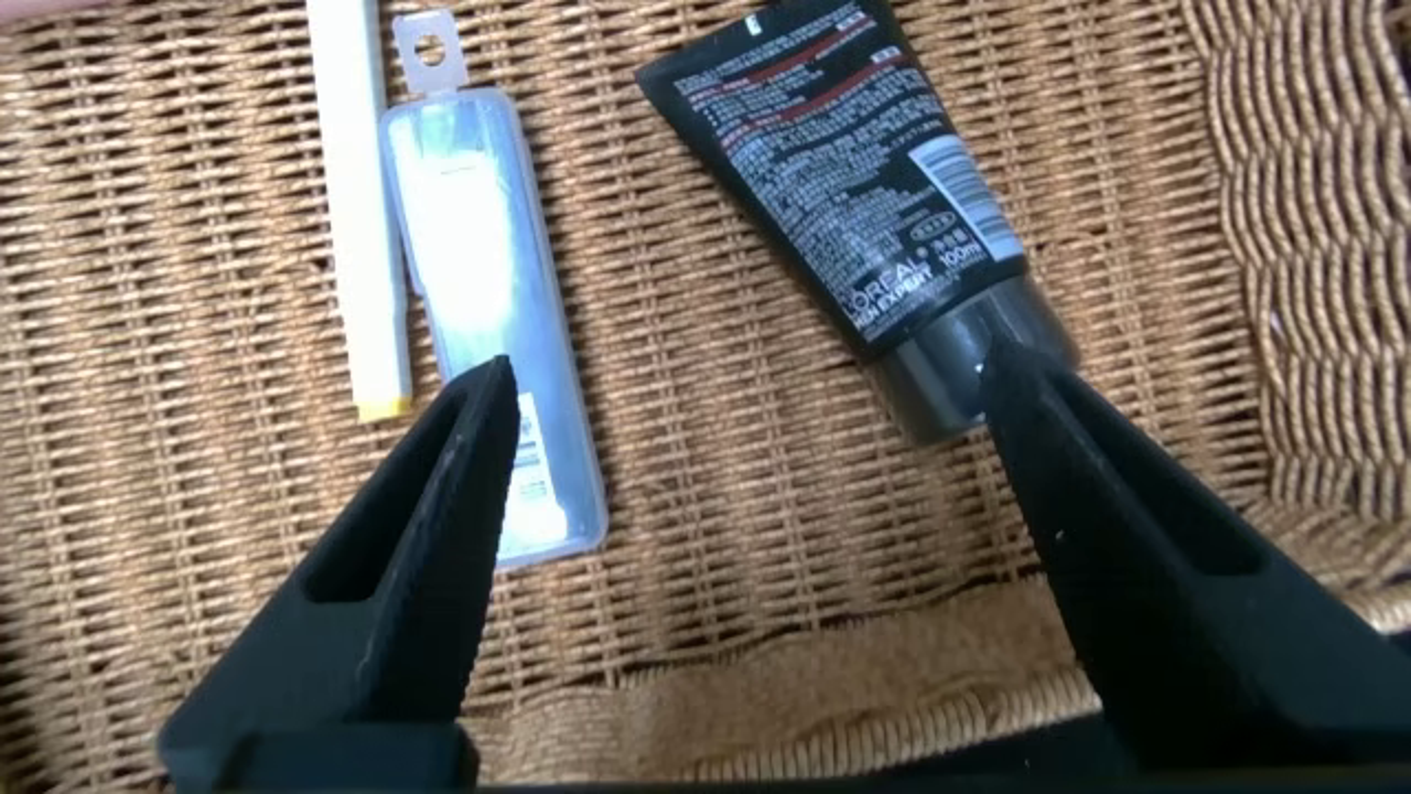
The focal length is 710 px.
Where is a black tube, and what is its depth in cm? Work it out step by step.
Pixel: (871, 188)
Edges: (787, 259), (972, 156)
Size in the image = √((972 - 787)² + (259 - 156)²) = 212 px
Real size ≈ 5.1 cm
Depth = focal length × real size / size in the image = 710 × 5.1 / 212 = 17.1 cm
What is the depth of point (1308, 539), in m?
0.19
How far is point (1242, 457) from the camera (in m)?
0.22
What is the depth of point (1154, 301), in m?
0.21
